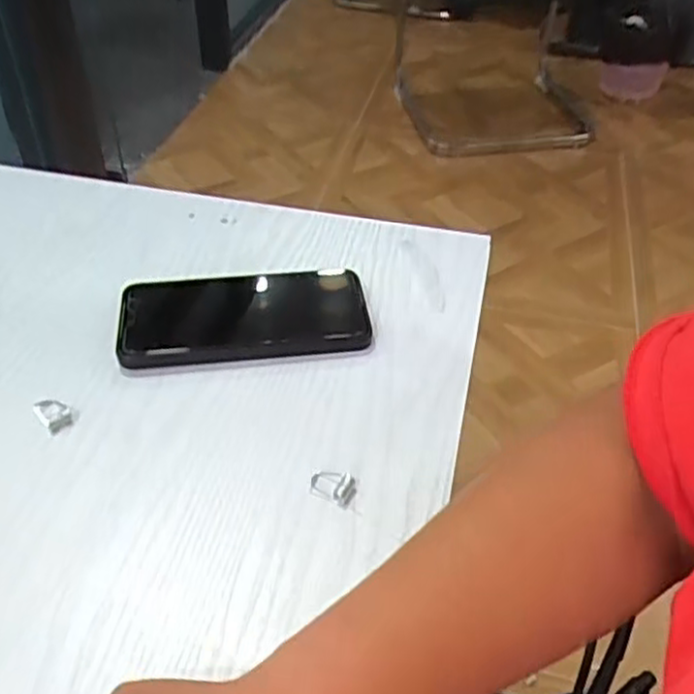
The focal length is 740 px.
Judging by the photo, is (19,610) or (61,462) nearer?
(19,610)

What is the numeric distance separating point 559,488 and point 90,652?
218 millimetres

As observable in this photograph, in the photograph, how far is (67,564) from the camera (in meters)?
0.35

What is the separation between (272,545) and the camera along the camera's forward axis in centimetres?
36.8

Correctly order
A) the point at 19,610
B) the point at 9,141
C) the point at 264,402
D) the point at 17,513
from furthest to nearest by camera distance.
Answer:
the point at 9,141 → the point at 264,402 → the point at 17,513 → the point at 19,610

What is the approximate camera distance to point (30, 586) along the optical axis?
13.67 inches

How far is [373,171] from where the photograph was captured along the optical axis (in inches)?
84.77

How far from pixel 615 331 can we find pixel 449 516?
1.30 m

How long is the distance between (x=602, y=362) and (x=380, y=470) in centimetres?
117.1

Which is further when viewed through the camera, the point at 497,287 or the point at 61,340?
the point at 497,287

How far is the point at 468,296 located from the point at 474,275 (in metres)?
0.02

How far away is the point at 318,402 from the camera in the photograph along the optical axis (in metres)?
0.44

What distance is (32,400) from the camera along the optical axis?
436 millimetres

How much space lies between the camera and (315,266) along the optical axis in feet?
1.80

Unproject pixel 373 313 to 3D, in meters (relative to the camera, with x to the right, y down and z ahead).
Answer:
(0.018, -0.022, 0.488)

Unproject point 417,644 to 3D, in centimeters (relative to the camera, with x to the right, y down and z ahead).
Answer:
(2.6, 11.2, 27.7)

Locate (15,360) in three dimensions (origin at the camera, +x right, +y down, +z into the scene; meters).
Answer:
(-0.208, 0.008, 0.462)

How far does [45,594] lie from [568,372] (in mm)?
1223

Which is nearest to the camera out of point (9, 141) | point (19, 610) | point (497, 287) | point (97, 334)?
point (19, 610)

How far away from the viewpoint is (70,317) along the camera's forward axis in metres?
0.49

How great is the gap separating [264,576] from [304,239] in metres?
0.29

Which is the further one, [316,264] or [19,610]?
[316,264]

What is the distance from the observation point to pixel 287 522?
37.6 centimetres
